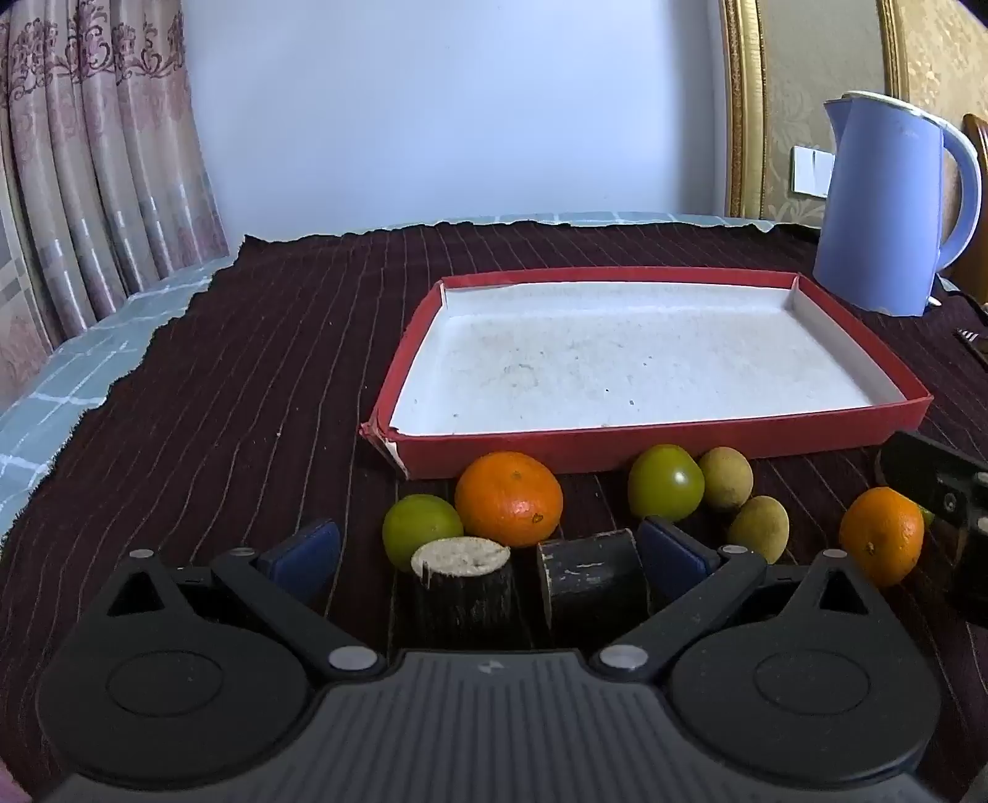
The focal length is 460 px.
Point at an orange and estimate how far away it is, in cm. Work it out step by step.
Position in the image: (509, 500)
Edges: (458, 481), (561, 514)
Size in pixels = sqrt((561 - 458)^2 + (514 - 481)^2) = 108 px
Real size: about 4.3 cm
Depth = focal length * real size / size in pixels = 460 * 4.3 / 108 = 18.3 cm
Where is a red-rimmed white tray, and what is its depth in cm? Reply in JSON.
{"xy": [578, 369], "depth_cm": 29.1}
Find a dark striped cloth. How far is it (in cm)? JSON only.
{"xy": [228, 441], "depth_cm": 26.1}
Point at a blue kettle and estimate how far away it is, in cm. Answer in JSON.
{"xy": [859, 260], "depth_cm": 33.6}
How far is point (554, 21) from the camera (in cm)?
63.8
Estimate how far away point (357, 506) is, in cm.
21.3
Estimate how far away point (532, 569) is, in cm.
17.5
